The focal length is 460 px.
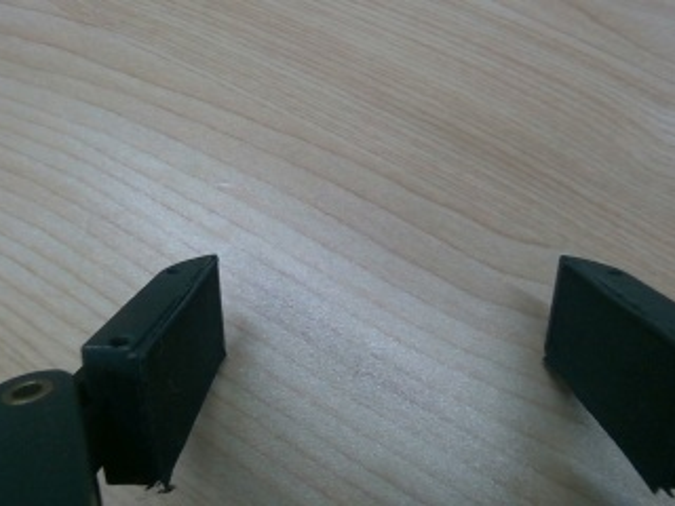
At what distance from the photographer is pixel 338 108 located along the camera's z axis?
5.40 inches

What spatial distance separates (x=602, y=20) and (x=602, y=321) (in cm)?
12.7

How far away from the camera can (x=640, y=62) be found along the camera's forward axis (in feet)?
0.477

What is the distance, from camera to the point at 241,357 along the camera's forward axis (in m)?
0.108

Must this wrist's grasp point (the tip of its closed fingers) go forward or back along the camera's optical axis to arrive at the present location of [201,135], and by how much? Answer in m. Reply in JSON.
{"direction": "forward", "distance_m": 0.022}

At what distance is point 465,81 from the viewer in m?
0.141

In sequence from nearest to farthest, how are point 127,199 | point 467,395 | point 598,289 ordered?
point 598,289 → point 467,395 → point 127,199

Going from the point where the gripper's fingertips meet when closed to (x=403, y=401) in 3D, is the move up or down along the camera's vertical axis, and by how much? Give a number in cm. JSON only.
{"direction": "down", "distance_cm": 2.5}

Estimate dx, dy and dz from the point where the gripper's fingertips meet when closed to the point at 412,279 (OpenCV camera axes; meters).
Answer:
(0.008, -0.002, 0.001)

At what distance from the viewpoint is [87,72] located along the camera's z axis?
0.147 metres

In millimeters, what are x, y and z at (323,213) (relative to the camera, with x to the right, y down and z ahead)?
(-4, -10, 121)

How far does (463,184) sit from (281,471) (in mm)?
85

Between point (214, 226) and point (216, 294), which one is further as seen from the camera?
point (214, 226)

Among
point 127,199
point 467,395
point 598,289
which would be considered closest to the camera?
point 598,289

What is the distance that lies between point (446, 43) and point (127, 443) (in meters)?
0.143

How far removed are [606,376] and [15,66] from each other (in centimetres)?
18.6

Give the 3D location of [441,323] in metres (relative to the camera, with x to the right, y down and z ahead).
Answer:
(0.025, 0.017, 0.110)

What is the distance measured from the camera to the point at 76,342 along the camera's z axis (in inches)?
4.27

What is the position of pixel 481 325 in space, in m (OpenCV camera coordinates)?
(0.035, 0.018, 0.110)

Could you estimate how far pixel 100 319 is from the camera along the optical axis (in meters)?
0.111

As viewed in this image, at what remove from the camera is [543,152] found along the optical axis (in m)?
0.130

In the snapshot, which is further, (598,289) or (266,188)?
(266,188)

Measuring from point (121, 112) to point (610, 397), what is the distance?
145mm

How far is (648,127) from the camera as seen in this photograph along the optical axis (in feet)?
0.441

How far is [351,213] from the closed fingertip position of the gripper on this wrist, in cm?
2.2

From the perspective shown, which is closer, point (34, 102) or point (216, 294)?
point (216, 294)
